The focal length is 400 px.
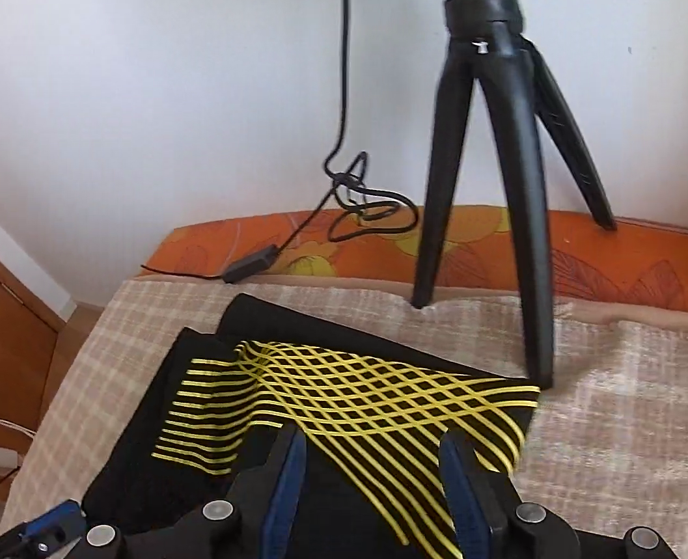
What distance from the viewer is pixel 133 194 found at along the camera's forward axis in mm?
514

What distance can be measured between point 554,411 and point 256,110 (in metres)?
0.312

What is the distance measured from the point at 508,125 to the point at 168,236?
0.509 m

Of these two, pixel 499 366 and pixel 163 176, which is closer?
pixel 499 366

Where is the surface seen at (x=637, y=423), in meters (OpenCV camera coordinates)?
(0.144, 0.066, 0.147)

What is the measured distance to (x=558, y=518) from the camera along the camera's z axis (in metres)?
0.064

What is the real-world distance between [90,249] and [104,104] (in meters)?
0.533

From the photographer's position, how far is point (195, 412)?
9.78 inches

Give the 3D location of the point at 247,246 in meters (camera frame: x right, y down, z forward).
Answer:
(-0.101, -0.036, 0.408)

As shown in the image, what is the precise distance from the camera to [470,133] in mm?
256

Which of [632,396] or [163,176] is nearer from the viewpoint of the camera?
[632,396]

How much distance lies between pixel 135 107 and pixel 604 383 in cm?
47.5

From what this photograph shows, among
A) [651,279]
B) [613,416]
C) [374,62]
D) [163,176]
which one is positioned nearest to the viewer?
[613,416]

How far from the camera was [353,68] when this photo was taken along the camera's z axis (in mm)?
253

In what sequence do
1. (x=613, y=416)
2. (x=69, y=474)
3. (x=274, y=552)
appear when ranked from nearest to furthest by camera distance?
(x=274, y=552), (x=613, y=416), (x=69, y=474)

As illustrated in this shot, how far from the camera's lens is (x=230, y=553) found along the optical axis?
6.3 centimetres

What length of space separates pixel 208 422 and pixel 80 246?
2.664 ft

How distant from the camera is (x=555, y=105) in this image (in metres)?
0.163

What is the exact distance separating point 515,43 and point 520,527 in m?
0.161

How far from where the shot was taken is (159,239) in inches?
23.43

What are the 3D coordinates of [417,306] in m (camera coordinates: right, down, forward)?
(0.045, 0.016, 0.244)

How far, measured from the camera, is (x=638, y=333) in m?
0.174
